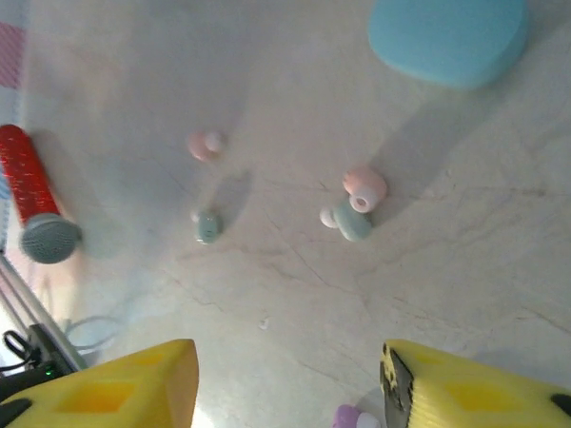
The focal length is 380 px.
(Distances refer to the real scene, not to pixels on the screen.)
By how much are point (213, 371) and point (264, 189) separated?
0.13 meters

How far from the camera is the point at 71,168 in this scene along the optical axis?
40.7 cm

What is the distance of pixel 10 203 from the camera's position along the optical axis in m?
0.55

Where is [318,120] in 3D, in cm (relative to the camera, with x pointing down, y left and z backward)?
(-5.1, -1.8, -20.5)

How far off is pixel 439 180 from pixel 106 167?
1.016 feet

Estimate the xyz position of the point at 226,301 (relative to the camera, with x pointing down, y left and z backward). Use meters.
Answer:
(0.059, 0.040, -0.251)

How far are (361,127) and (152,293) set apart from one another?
0.22 m

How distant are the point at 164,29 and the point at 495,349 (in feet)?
1.01

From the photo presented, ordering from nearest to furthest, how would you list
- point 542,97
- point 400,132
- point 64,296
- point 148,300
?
1. point 542,97
2. point 400,132
3. point 148,300
4. point 64,296

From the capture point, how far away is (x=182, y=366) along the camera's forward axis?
80 mm

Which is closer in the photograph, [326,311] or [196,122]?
[326,311]

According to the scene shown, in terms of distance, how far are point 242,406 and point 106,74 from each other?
0.32 meters

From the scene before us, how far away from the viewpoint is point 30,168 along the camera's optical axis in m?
0.43

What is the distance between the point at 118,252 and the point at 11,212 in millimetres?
324

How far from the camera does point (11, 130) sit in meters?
0.47

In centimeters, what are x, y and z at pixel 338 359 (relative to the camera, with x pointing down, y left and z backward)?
(7.7, -2.8, -19.7)

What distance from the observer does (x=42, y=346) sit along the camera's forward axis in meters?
0.44

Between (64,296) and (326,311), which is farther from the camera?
(64,296)

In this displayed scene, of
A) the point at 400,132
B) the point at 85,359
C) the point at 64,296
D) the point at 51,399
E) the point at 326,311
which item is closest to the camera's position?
the point at 51,399

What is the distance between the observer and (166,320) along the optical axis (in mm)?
296

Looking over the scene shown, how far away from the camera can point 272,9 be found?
22.6 centimetres

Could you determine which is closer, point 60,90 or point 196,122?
point 196,122

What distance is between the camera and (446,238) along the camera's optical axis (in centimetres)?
16.2
